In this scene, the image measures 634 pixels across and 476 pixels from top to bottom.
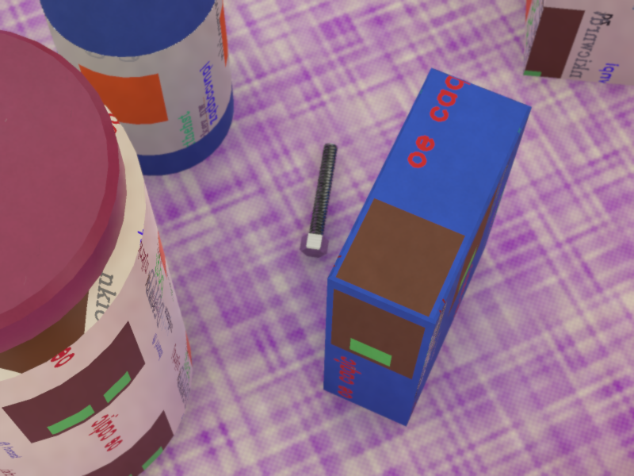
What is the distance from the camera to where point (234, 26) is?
0.43 metres

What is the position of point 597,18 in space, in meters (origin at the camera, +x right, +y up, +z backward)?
(0.090, 0.070, -0.386)

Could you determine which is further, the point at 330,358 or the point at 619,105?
the point at 619,105

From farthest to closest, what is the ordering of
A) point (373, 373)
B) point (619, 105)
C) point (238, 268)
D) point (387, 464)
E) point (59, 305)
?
point (619, 105)
point (238, 268)
point (387, 464)
point (373, 373)
point (59, 305)

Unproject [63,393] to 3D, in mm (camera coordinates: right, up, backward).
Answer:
(-57, -35, -269)

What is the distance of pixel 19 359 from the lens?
248 mm

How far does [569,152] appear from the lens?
0.41 metres

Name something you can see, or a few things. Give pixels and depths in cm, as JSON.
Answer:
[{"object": "box", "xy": [418, 243], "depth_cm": 29.3}]

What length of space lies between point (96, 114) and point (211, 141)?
5.92 inches

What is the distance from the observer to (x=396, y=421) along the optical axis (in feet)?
1.21

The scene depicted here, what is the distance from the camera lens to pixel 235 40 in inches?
16.80

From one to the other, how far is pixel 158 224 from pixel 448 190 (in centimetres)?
13.0

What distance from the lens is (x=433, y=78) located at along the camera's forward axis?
1.023 ft

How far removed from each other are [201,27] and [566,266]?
0.14 metres

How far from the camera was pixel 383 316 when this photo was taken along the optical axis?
0.970 ft

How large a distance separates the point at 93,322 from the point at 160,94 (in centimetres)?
12.1

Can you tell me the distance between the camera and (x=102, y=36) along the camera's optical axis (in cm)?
32.9

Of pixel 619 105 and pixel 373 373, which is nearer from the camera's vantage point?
pixel 373 373
